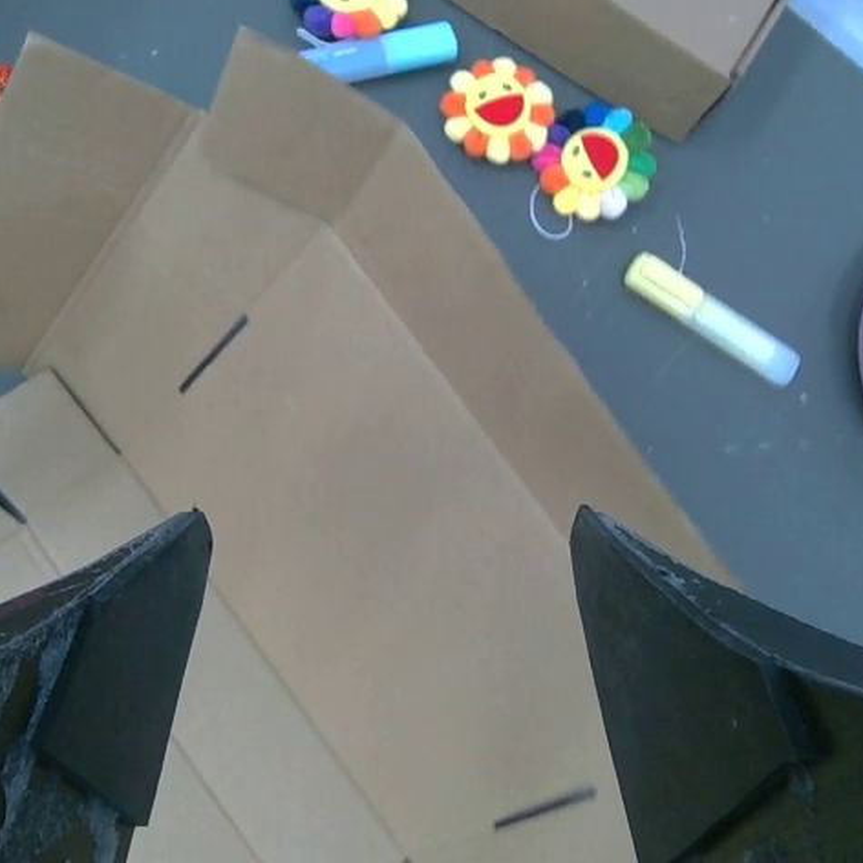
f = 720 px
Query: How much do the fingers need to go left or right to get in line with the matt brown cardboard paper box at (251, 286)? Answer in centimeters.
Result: left 6.3 centimeters
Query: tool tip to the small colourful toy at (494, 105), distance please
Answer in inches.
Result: 13.8 inches
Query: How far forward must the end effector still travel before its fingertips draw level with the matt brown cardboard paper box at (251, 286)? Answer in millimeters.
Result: 166 millimeters
